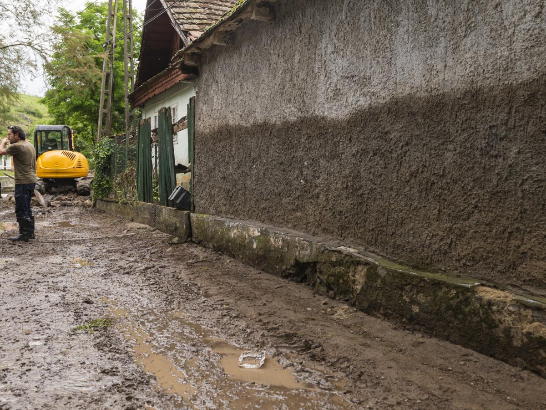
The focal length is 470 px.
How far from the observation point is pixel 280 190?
18.0 feet

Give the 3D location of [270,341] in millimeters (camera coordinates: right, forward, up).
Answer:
(-22, 3436, -999)

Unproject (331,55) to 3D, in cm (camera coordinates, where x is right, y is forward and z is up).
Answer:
(57, 461, 147)

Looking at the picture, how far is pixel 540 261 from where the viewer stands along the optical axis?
2727 millimetres

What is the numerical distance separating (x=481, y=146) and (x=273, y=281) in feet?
8.82

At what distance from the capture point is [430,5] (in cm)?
347

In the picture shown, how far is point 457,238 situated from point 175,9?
9416 millimetres

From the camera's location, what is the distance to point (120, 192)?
1261 cm

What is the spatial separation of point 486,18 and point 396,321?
7.22 ft

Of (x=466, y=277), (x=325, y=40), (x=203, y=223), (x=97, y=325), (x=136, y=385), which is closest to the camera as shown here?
(x=136, y=385)

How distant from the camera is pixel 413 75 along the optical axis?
361 centimetres

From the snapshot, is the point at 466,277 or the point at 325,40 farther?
the point at 325,40

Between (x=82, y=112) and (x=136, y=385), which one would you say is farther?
(x=82, y=112)

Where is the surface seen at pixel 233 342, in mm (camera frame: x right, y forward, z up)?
(-291, 3431, -1005)

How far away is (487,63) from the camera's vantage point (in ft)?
9.96

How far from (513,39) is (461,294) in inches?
63.5

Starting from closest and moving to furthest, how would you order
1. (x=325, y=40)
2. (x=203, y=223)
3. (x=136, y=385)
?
(x=136, y=385) → (x=325, y=40) → (x=203, y=223)

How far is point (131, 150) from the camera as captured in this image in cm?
1200

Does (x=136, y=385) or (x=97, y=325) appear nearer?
(x=136, y=385)

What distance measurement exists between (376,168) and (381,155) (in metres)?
0.13

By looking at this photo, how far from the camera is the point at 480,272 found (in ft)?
10.1

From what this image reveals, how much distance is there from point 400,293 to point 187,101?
9.15 metres

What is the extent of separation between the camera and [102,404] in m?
2.42
